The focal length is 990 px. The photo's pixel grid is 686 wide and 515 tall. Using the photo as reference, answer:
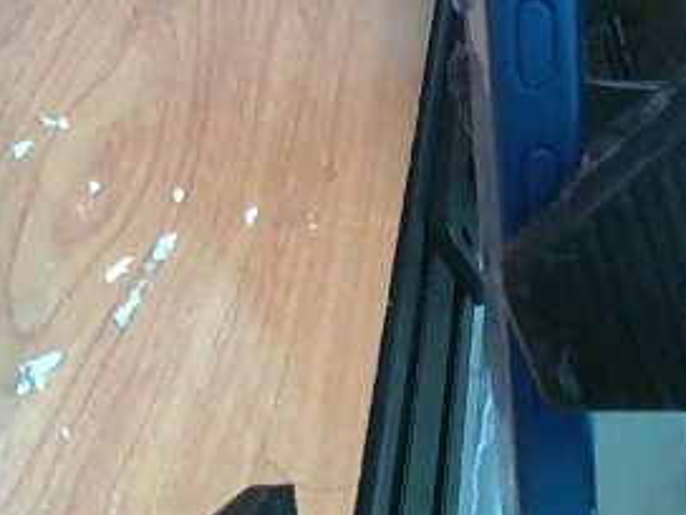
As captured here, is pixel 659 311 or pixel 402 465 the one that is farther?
pixel 402 465

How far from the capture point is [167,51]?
0.271m

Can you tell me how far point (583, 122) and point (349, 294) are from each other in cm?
25.9

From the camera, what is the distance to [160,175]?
25.8 cm

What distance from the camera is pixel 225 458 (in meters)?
0.260

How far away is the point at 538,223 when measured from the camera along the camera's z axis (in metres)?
0.078

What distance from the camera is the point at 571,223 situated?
0.074 meters

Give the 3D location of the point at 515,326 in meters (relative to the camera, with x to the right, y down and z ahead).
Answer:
(0.014, 0.006, 0.079)

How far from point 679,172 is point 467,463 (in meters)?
0.322

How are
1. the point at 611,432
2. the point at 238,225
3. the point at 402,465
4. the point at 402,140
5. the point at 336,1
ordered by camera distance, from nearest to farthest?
the point at 238,225, the point at 402,465, the point at 336,1, the point at 402,140, the point at 611,432

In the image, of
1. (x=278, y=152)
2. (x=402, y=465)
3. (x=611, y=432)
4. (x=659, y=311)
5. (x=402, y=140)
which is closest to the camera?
(x=659, y=311)

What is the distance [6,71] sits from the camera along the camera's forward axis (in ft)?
0.721

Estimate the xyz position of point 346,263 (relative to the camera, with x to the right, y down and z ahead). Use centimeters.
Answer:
(0.2, 0.2, 33.6)

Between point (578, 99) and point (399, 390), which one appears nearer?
point (578, 99)

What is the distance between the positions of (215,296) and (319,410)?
0.181 ft

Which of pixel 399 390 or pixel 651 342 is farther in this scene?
pixel 399 390

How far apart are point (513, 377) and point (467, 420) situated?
0.308 metres

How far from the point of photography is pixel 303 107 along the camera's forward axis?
0.330 m

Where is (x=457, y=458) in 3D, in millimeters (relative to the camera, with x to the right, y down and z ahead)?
(44, 75, 373)

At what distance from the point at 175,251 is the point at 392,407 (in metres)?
0.112

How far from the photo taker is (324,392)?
12.11 inches

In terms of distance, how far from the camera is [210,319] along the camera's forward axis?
0.265 m

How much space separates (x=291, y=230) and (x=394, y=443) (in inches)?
3.21
